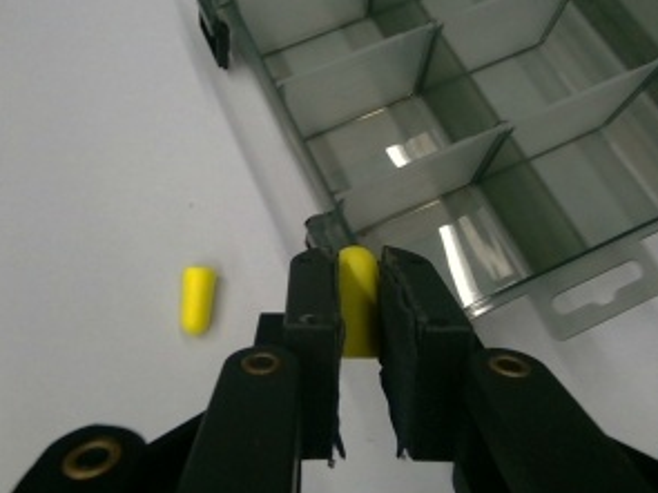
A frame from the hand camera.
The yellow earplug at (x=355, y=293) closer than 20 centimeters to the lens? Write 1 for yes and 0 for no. 1
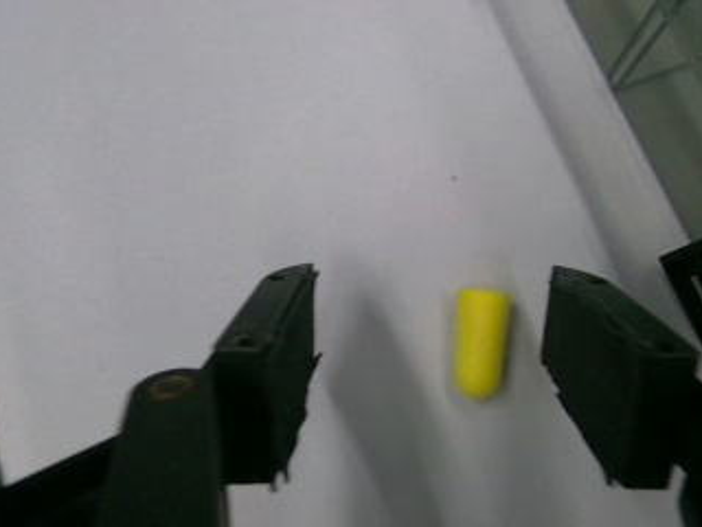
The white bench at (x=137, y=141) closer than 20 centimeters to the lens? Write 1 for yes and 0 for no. 1
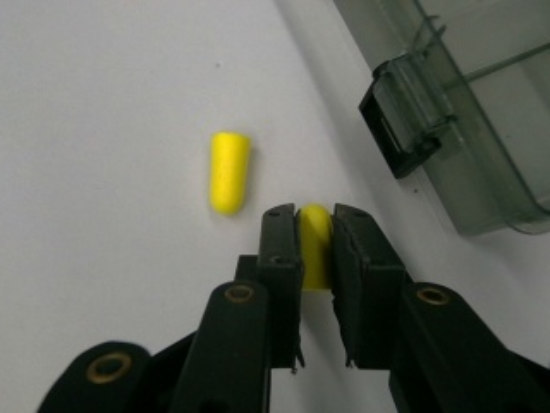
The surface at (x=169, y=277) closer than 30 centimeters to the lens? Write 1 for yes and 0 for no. 1
